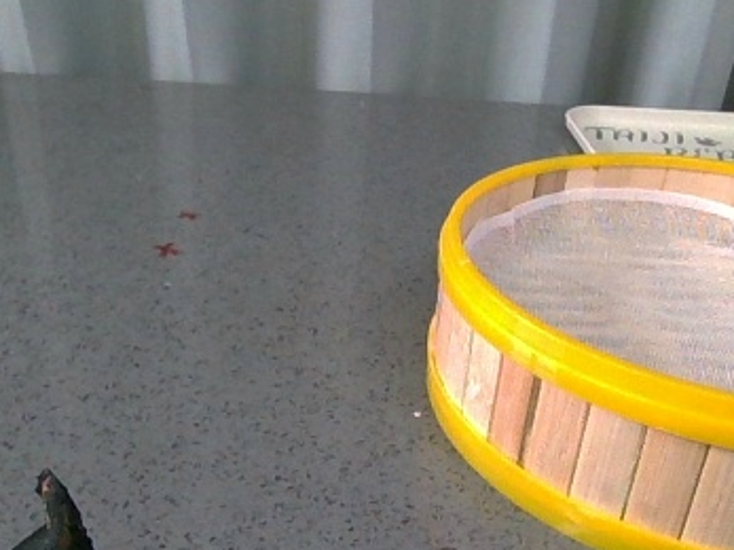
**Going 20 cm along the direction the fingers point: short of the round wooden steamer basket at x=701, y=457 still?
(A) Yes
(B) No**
B

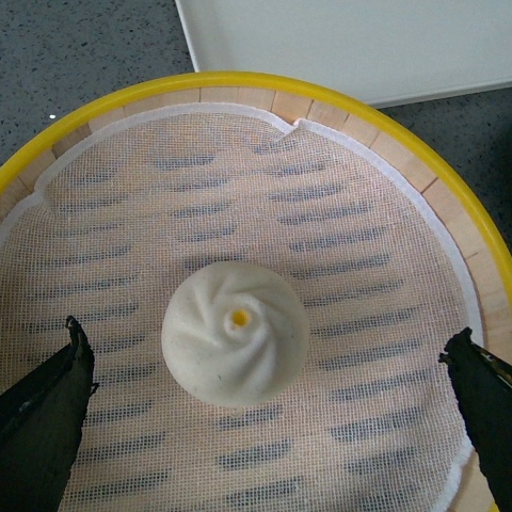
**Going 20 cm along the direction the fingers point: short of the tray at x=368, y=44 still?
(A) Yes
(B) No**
A

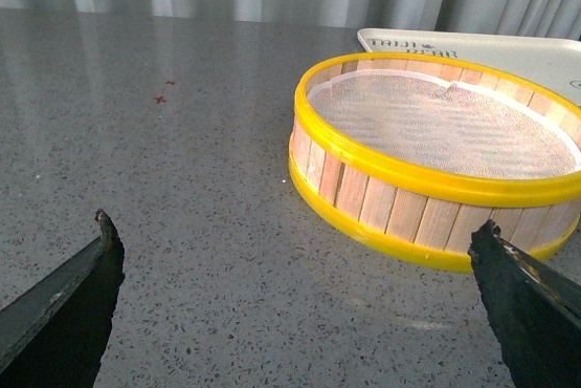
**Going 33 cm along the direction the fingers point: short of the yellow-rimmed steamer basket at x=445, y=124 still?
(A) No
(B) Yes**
A

